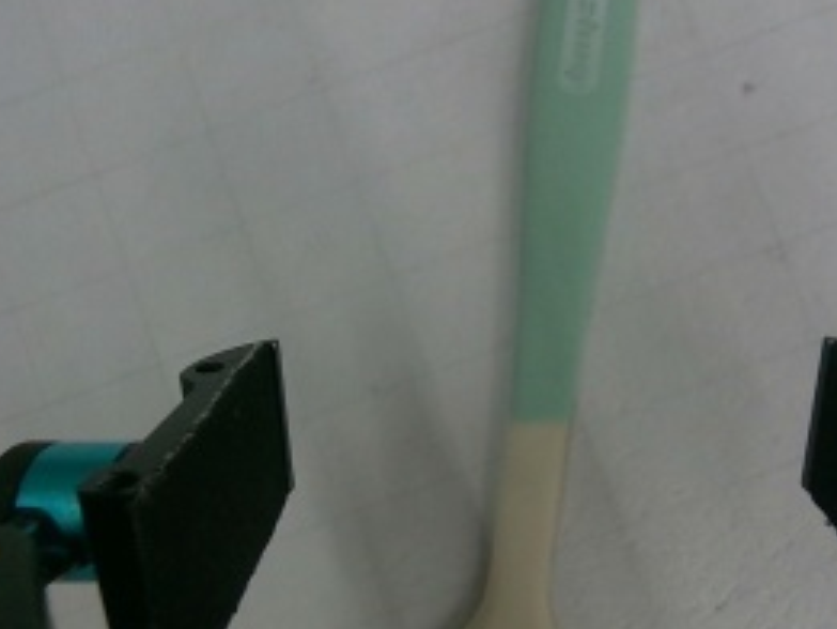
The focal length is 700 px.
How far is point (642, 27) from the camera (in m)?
0.132
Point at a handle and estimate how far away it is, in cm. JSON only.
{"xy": [585, 36], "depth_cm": 13.2}
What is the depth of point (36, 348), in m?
0.133
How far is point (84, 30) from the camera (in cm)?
13.4
